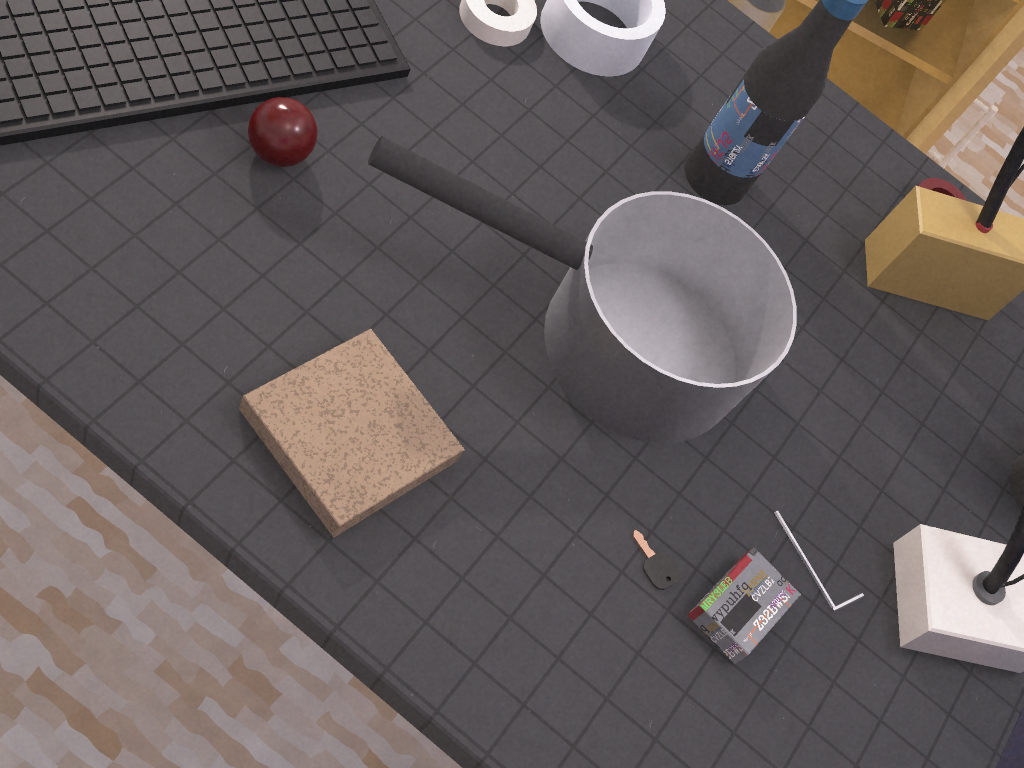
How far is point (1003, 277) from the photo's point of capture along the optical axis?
3.753 feet

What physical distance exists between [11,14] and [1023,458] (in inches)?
34.49

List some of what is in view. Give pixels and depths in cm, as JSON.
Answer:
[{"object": "hex key", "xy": [812, 572], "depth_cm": 100.7}, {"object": "box", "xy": [351, 431], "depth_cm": 92.3}]

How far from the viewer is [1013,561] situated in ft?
3.18

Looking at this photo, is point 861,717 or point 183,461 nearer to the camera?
point 183,461

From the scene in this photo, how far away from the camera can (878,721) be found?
0.97 meters

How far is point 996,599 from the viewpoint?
994mm

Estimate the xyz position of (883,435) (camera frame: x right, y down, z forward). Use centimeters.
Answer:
(30.4, 4.2, 109.8)

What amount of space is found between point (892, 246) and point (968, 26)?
4.433 ft

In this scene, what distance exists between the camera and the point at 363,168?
106.3cm

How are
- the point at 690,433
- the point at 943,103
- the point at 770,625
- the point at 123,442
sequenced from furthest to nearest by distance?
1. the point at 943,103
2. the point at 690,433
3. the point at 770,625
4. the point at 123,442

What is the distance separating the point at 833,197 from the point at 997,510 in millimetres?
315

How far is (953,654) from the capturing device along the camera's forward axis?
1004 millimetres

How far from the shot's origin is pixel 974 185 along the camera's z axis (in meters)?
2.45

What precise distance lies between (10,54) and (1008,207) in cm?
193.8

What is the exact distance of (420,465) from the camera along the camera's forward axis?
36.48 inches

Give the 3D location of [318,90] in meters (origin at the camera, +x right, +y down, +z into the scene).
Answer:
(-0.156, -0.237, 1.082)

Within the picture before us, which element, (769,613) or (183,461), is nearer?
(183,461)
